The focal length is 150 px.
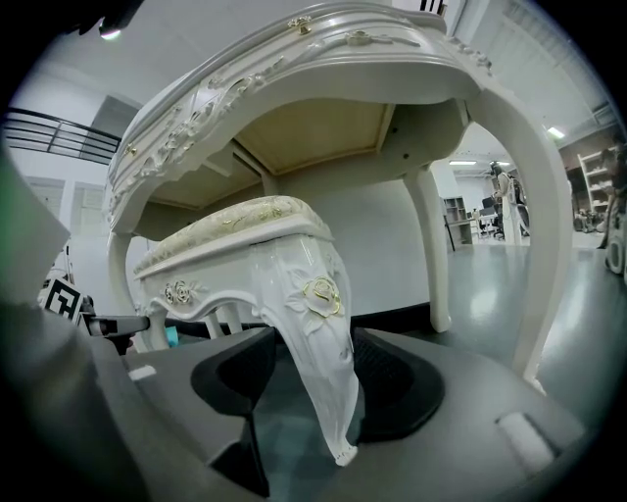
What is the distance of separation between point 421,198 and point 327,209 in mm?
294

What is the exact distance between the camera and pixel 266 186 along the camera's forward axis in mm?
393

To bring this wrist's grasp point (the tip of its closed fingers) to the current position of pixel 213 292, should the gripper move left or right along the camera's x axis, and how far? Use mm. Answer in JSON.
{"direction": "left", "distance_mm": 87}

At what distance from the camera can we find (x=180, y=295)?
0.444 ft

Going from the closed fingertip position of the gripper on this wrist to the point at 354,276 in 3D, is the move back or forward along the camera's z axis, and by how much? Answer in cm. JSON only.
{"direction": "forward", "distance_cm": 39.2}

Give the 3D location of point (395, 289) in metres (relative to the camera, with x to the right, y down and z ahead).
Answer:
(0.284, 0.115, 0.473)

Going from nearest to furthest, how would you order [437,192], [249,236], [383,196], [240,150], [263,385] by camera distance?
[263,385] → [249,236] → [240,150] → [437,192] → [383,196]

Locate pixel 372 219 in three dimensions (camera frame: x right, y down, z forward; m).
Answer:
(0.196, -0.123, 0.465)

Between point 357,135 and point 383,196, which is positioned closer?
point 357,135

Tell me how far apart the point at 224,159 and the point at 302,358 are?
0.987 ft

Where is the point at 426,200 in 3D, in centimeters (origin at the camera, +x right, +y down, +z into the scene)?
(32.2, -15.9, 34.9)

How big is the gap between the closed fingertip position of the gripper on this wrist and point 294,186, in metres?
0.416

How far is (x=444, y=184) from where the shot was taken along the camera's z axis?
245.8cm

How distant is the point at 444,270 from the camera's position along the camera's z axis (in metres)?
0.350

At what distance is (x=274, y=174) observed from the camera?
0.390 m

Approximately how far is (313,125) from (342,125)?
6.2cm

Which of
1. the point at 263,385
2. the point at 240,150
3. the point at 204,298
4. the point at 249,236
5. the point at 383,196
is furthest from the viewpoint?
the point at 383,196

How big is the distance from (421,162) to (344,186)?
0.227 m

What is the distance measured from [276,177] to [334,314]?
0.431m

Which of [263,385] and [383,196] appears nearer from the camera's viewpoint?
[263,385]

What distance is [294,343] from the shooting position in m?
0.094

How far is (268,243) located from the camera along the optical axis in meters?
0.105

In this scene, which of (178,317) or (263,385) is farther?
(178,317)

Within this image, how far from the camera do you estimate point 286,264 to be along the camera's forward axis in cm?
10.5

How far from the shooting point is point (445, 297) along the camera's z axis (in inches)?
14.09

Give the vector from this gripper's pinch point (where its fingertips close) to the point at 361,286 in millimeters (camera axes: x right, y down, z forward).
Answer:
(176, 52, 390)

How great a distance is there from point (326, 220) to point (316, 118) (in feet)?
1.007
